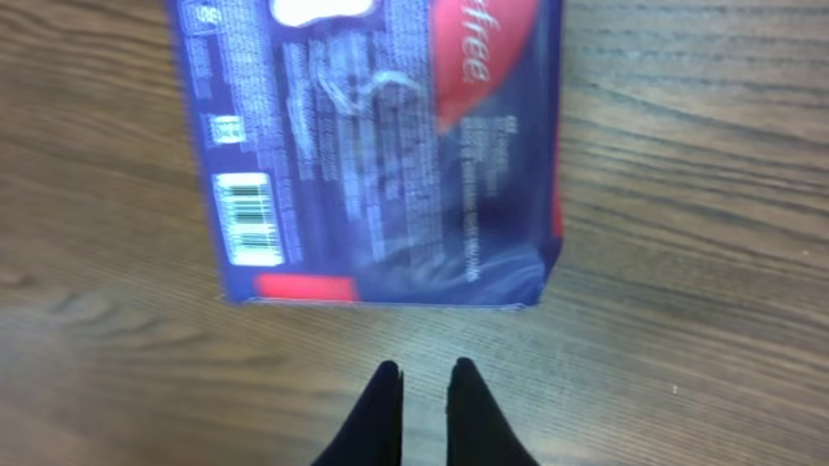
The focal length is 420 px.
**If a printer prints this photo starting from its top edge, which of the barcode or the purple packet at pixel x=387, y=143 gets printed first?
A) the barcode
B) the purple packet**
B) the purple packet

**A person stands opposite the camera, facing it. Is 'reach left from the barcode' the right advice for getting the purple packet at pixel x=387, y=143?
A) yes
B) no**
A) yes

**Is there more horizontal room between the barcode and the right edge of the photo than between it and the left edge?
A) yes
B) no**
A) yes

